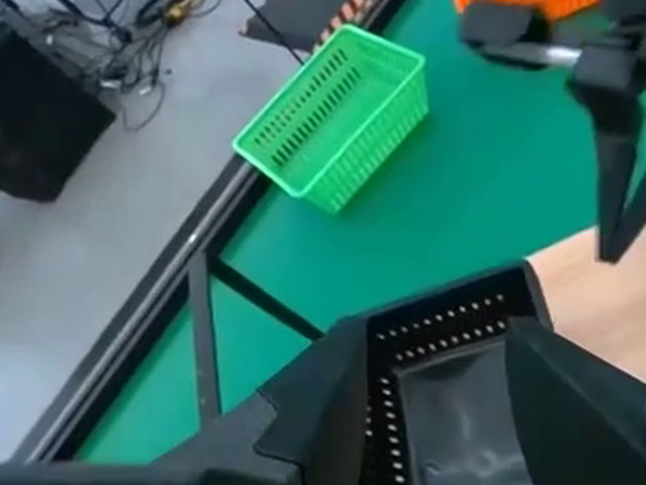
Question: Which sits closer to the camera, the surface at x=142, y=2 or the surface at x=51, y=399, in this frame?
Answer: the surface at x=51, y=399

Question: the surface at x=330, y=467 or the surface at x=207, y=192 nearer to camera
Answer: the surface at x=330, y=467

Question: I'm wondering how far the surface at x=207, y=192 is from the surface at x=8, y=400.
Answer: 0.93 m

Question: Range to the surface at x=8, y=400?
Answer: 1.99 m

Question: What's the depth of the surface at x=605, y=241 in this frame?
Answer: 0.25 m

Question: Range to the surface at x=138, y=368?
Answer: 0.53 m

